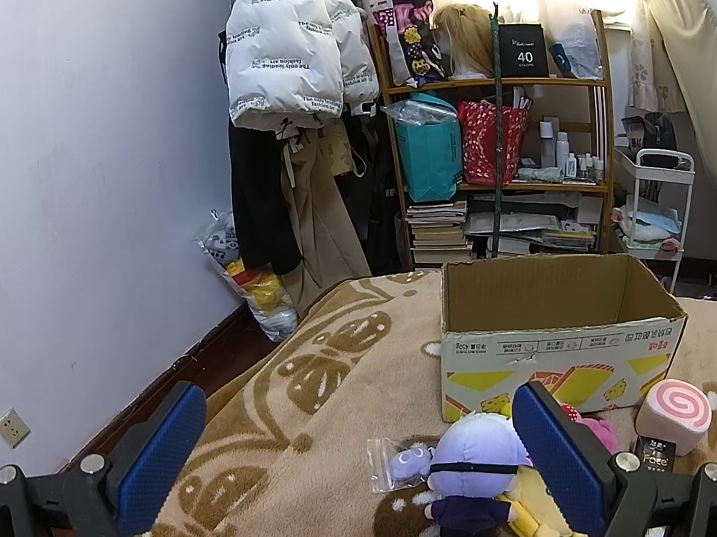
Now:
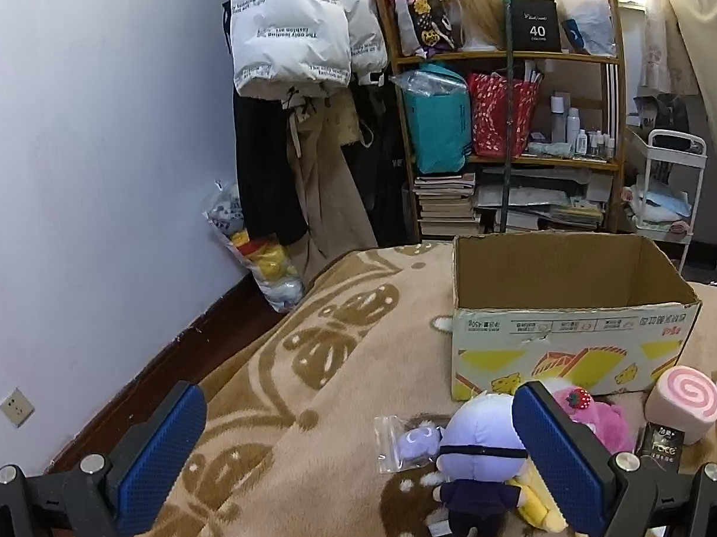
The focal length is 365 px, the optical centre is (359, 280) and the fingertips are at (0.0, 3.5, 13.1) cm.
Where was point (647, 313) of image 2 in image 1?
[632, 329]
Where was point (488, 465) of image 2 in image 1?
[477, 482]
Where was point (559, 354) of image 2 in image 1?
[546, 374]
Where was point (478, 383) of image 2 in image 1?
[466, 404]
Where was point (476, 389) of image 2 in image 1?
[465, 409]
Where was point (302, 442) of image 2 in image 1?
[297, 464]
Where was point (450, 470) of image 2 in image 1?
[440, 488]
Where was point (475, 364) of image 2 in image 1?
[464, 385]
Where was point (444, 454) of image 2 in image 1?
[434, 473]
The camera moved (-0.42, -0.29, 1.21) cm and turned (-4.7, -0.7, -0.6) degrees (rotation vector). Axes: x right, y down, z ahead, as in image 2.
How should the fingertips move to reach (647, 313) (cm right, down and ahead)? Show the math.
Match in image 1: (632, 329)
Lens distortion: too large to triangulate
Depth by eye ≈ 23.5 cm
Right of the camera ≈ 24.2 cm
Down from the camera ≈ 2.8 cm
From the fingertips = (right, down, depth) - fingertips = (24.2, 2.8, 23.5) - (0.0, 3.5, 13.1) = (24.2, -0.7, 10.4) cm
Would closing now pinch that exact spot? no
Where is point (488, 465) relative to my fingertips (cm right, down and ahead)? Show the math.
Match in image 1: (477, 482)
Lens distortion: too large to triangulate
Depth by eye ≈ 20.9 cm
Right of the camera ≈ 8.5 cm
Down from the camera ≈ 12.4 cm
From the fingertips = (right, down, depth) - fingertips = (8.5, 12.4, 20.9) - (0.0, 3.5, 13.1) = (8.5, 8.9, 7.8) cm
Would closing now pinch that exact spot? no
